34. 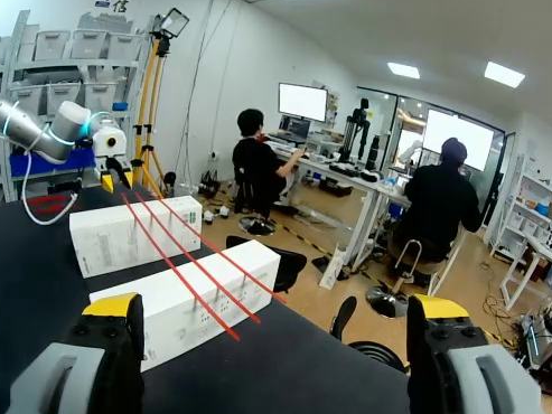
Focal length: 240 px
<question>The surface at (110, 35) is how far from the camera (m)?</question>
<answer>1.10m.</answer>
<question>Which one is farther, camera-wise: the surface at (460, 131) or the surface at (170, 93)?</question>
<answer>My answer is the surface at (170, 93).</answer>
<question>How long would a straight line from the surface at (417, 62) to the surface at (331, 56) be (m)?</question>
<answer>~1.86m</answer>
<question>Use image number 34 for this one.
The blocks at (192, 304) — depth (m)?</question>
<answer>Estimated at 0.25m.</answer>
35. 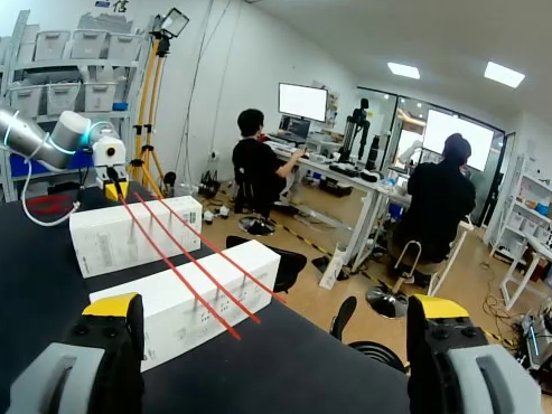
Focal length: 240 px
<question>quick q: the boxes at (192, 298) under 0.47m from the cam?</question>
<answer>yes</answer>
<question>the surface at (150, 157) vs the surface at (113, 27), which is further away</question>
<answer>The surface at (150, 157) sits farther back.</answer>
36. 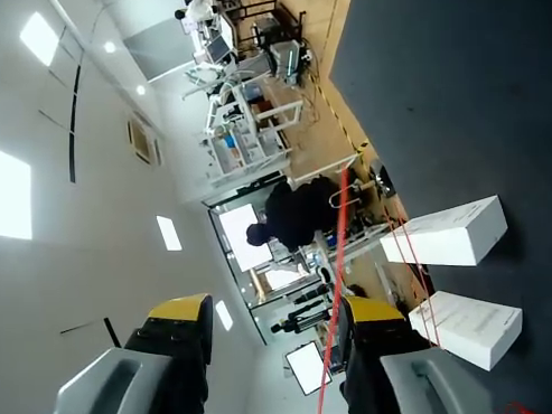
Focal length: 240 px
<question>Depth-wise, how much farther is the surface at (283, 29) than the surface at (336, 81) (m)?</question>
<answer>Roughly 1.44m farther from the camera.</answer>
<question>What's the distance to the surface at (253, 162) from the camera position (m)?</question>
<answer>Around 4.58m.</answer>
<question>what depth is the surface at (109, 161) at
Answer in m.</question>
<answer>The depth is 2.41m.</answer>
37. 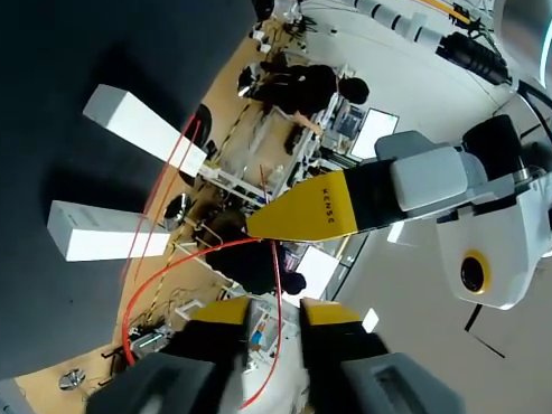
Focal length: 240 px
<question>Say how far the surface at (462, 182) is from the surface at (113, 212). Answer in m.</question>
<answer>They're about 0.57m apart.</answer>
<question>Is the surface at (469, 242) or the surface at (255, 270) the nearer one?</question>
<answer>The surface at (469, 242), it seems.</answer>
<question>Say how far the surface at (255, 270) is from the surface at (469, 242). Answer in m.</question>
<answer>It comes to 1.60m.</answer>
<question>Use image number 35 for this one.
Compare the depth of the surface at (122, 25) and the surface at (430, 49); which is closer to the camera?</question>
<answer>The surface at (122, 25), I think.</answer>
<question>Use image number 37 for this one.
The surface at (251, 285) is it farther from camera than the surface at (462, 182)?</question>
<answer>yes</answer>
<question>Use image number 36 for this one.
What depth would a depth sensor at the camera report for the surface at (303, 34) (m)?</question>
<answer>I'd estimate 1.95m.</answer>
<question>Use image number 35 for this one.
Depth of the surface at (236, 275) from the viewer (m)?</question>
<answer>Close to 0.31m.</answer>
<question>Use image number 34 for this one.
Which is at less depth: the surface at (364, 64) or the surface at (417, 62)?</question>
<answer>The surface at (417, 62) is in front.</answer>
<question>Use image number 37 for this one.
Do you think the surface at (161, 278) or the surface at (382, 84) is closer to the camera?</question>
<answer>That would be the surface at (161, 278).</answer>
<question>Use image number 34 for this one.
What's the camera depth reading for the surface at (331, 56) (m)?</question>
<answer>Estimated at 4.12m.</answer>
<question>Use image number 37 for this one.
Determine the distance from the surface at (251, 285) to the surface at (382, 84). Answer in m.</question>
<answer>3.03m or so.</answer>
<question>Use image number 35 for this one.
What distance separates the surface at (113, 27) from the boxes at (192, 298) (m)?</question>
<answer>Just about 2.54m.</answer>
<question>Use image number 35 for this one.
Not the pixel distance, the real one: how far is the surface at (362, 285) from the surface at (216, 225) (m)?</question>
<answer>I get 1.39m.</answer>
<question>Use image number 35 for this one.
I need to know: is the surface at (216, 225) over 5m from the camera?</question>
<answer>no</answer>
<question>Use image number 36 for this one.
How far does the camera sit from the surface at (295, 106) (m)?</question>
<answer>Around 2.98m.</answer>
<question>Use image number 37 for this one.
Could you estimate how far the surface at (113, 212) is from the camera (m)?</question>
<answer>0.44m from the camera.</answer>
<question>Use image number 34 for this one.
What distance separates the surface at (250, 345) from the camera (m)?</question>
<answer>0.32m.</answer>
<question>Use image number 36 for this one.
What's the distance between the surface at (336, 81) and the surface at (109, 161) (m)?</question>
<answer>Looks like 2.94m.</answer>
